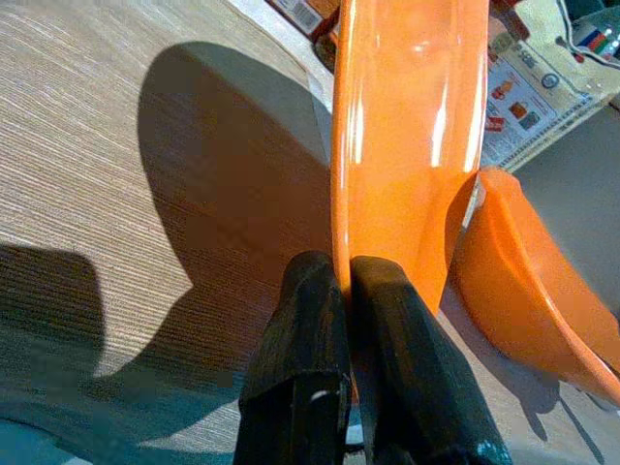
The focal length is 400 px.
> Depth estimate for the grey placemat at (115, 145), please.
0.13 metres
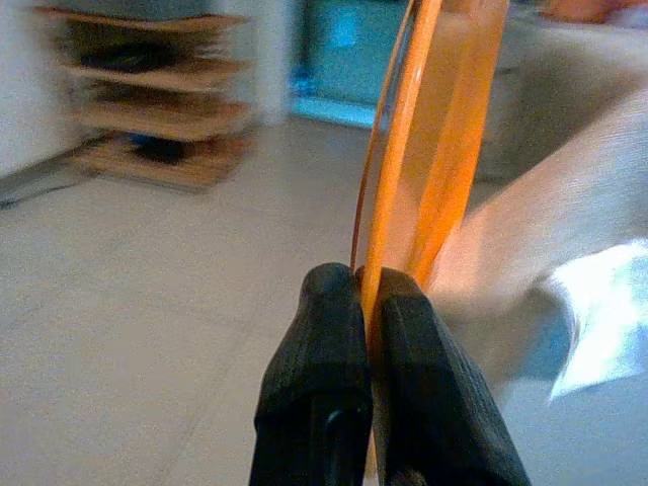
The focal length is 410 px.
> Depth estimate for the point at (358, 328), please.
0.07 metres
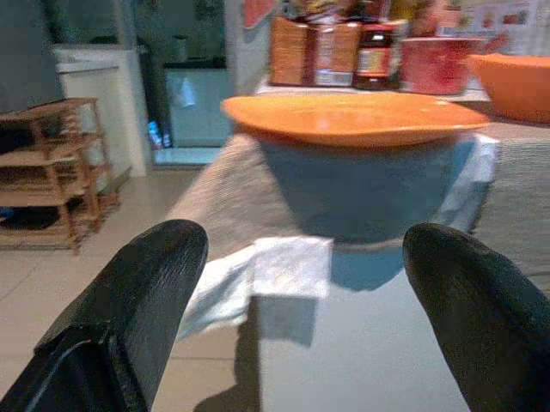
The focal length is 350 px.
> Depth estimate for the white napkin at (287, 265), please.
0.32 metres
